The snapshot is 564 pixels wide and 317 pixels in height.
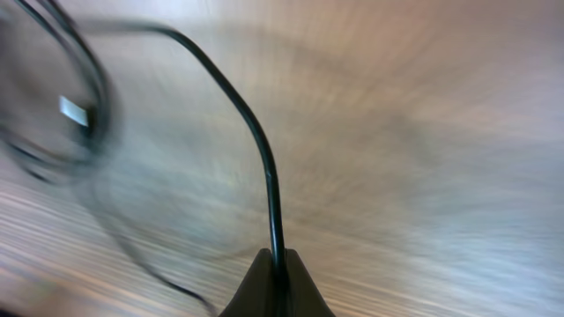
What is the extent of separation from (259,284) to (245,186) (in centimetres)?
11.7

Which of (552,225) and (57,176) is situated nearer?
(552,225)

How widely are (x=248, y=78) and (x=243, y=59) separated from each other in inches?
0.40

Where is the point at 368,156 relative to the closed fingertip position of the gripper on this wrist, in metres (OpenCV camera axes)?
(0.049, -0.036, 0.060)

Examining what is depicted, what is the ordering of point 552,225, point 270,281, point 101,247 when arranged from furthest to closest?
point 101,247 → point 552,225 → point 270,281

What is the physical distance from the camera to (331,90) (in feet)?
0.472

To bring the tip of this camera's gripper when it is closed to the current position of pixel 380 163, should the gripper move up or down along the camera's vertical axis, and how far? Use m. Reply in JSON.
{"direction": "up", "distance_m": 0.032}

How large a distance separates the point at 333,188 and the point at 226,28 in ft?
0.345

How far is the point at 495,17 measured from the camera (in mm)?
115

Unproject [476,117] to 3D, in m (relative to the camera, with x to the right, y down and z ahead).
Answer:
(0.092, -0.019, 0.133)

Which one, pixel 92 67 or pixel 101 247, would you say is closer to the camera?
pixel 92 67

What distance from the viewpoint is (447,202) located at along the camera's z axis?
155 mm

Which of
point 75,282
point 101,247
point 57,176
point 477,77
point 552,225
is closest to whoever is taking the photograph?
point 477,77

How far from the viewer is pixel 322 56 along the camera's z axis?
13.8 cm

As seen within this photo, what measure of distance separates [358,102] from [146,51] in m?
0.119

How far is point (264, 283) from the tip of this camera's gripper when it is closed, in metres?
0.027

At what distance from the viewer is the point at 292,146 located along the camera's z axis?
0.163 metres

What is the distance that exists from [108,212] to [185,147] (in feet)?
0.343

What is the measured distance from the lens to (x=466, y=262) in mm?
169

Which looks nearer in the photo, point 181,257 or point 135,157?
point 135,157

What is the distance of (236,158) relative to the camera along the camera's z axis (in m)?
0.176

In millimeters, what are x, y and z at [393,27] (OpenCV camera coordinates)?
(50, -57, 125)

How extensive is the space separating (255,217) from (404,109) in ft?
0.374

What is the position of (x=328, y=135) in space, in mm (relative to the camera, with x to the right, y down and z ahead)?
(26, -12, 155)

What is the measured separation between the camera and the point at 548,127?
127 millimetres

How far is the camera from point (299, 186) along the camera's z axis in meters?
0.174

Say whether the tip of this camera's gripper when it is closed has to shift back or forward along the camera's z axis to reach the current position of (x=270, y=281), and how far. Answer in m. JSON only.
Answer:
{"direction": "back", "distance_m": 0.021}
